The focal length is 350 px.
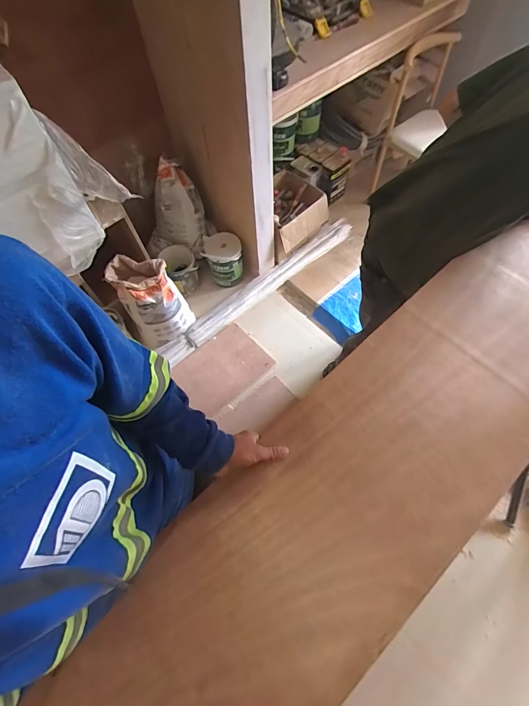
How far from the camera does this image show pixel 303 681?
0.463 m

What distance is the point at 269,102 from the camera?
1.080 metres

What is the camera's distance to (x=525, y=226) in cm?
78.1

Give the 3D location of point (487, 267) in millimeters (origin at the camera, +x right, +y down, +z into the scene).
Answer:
(466, -178, 741)

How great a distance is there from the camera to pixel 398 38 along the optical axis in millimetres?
1310

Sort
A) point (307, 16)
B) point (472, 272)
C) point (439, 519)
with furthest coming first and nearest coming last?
point (307, 16) > point (472, 272) > point (439, 519)

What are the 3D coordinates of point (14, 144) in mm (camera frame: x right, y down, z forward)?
(-584, -487, 827)

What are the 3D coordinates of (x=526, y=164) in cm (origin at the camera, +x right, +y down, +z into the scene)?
(44.6, -32.1, 60.1)

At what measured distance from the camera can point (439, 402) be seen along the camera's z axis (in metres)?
0.627

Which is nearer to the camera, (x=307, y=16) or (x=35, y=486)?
(x=35, y=486)

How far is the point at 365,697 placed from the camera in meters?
1.157

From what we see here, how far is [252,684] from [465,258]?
0.826 meters

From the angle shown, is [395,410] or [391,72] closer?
[395,410]

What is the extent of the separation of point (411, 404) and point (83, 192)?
39.93 inches

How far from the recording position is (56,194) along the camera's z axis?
3.193ft

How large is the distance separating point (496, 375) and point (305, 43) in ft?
4.375

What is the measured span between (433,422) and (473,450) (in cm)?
7.2

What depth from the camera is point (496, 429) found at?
0.595 metres

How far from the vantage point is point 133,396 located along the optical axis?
0.399 metres

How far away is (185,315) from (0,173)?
32.71 inches

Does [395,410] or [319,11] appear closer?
[395,410]

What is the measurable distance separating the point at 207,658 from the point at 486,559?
4.020 ft

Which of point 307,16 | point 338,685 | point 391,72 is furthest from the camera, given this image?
point 391,72
